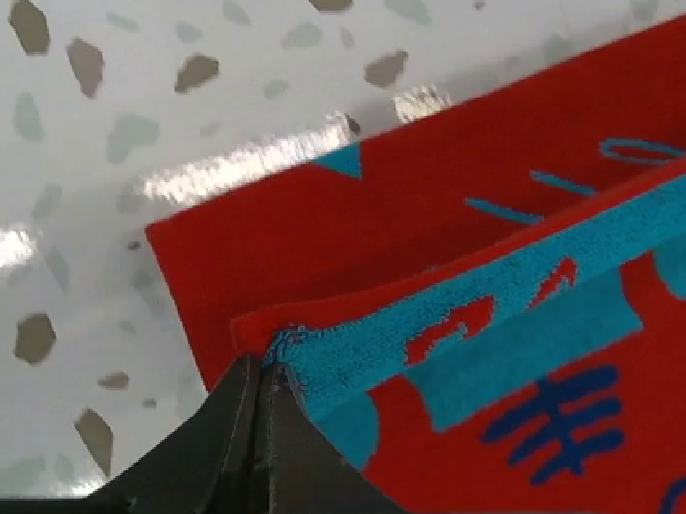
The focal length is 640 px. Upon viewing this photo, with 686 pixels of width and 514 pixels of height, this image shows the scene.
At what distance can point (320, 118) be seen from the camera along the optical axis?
25.5cm

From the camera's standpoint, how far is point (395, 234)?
0.826 feet

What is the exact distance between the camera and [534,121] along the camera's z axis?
0.892ft

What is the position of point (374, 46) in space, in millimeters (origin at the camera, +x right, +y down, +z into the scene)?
(12, -85, 260)

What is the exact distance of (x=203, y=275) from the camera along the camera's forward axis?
23.3 centimetres

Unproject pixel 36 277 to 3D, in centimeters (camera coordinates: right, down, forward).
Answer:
(-11.2, 0.7, 22.5)

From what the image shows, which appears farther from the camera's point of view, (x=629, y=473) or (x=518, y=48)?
(x=629, y=473)

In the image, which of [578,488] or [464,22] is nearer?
[464,22]

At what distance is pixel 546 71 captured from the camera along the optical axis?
0.917ft

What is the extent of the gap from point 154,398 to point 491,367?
0.469 ft

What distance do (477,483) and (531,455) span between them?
0.094ft

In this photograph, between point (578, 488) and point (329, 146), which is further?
point (578, 488)

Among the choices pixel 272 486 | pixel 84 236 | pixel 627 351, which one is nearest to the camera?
pixel 272 486

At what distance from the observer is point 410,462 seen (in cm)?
27.1

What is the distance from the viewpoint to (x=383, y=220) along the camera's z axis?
0.827 ft

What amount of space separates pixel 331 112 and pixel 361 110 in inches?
0.49

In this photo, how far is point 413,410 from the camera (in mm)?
271

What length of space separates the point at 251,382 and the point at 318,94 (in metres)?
0.159

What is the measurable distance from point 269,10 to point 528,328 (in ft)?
0.564

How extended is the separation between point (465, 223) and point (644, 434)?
0.468ft

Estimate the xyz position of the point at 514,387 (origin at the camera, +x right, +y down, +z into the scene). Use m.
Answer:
(0.075, 0.057, 0.285)

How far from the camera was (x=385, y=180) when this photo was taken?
25.6 centimetres

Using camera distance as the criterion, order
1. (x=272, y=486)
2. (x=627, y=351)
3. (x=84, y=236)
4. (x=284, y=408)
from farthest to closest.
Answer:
(x=627, y=351) > (x=84, y=236) > (x=284, y=408) > (x=272, y=486)
